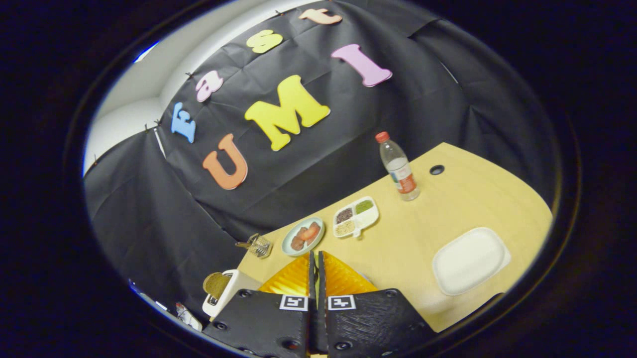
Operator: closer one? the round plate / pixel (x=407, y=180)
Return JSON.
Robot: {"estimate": "pixel (x=407, y=180)"}
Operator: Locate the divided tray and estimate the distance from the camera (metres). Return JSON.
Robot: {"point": [356, 217], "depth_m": 0.517}
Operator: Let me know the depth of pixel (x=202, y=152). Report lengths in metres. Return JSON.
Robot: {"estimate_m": 0.805}
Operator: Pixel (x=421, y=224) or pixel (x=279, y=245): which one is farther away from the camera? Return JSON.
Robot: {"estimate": "pixel (x=279, y=245)"}
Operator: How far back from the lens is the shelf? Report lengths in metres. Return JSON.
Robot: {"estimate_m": null}
